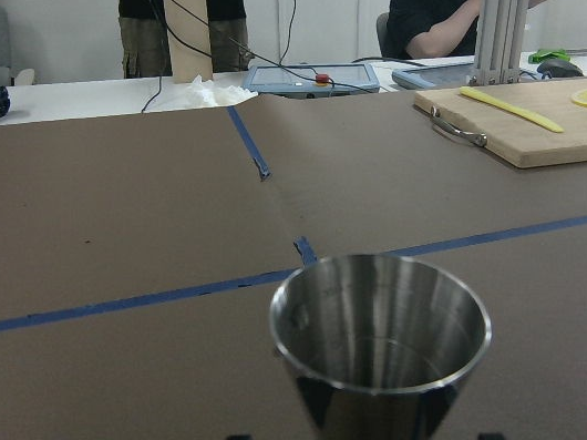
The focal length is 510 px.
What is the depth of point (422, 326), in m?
0.138
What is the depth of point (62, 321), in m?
0.288
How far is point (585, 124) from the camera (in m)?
0.555
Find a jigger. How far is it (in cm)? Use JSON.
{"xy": [382, 337], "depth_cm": 14.5}
